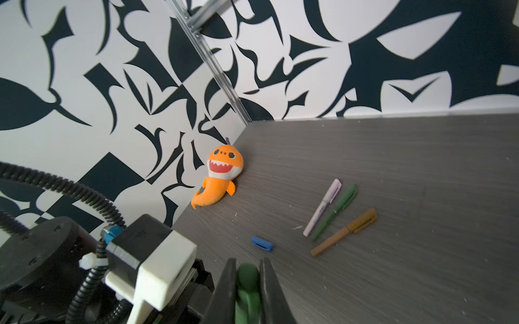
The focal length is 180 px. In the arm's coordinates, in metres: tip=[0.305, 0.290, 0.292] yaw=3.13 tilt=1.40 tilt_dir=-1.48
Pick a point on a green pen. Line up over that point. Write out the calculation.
Green pen: pixel (350, 192)
Spot straight below the gripper: (245, 267)
Error right in the image ≈ 0.094 m
Error up in the image ≈ 0.213 m
Image right, in the arm's axes = (cos(yaw), sin(yaw)) = (cos(3.13), sin(3.13)) = (-1.000, 0.012)
Image up, in the arm's axes = (-sin(yaw), cos(yaw)) = (-0.012, -1.000)
Move = error right × image right + error up × image up = 0.094 × (-1.000, 0.012) + 0.213 × (-0.012, -1.000) = (-0.097, -0.212) m
Target = tip + move = (0.305, 0.290) + (-0.097, -0.212) = (0.208, 0.078) m
Length of the move = √((-0.097)² + (-0.212)²) = 0.233 m
Lined up already (within 0.02 m)? 0.233 ≥ 0.02, so no
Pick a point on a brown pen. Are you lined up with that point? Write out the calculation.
Brown pen: pixel (363, 220)
Spot straight below the gripper: (245, 267)
Error right in the image ≈ 0.088 m
Error up in the image ≈ 0.153 m
Image right, in the arm's axes = (cos(yaw), sin(yaw)) = (cos(3.13), sin(3.13)) = (-1.000, 0.012)
Image up, in the arm's axes = (-sin(yaw), cos(yaw)) = (-0.012, -1.000)
Move = error right × image right + error up × image up = 0.088 × (-1.000, 0.012) + 0.153 × (-0.012, -1.000) = (-0.090, -0.152) m
Target = tip + move = (0.305, 0.290) + (-0.090, -0.152) = (0.215, 0.138) m
Length of the move = √((-0.090)² + (-0.152)²) = 0.177 m
Lined up (within 0.02 m)? 0.177 ≥ 0.02, so no
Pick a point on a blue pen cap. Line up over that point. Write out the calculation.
Blue pen cap: pixel (263, 244)
Spot straight below the gripper: (245, 267)
Error right in the image ≈ -0.113 m (as if seen from straight overhead; perspective puts the point's pixel right of the landing spot)
Error up in the image ≈ 0.171 m
Image right, in the arm's axes = (cos(yaw), sin(yaw)) = (cos(3.13), sin(3.13)) = (-1.000, 0.012)
Image up, in the arm's axes = (-sin(yaw), cos(yaw)) = (-0.012, -1.000)
Move = error right × image right + error up × image up = -0.113 × (-1.000, 0.012) + 0.171 × (-0.012, -1.000) = (0.111, -0.172) m
Target = tip + move = (0.305, 0.290) + (0.111, -0.172) = (0.416, 0.118) m
Length of the move = √(0.111² + (-0.172)²) = 0.205 m
Lined up already (within 0.02 m)? 0.205 ≥ 0.02, so no
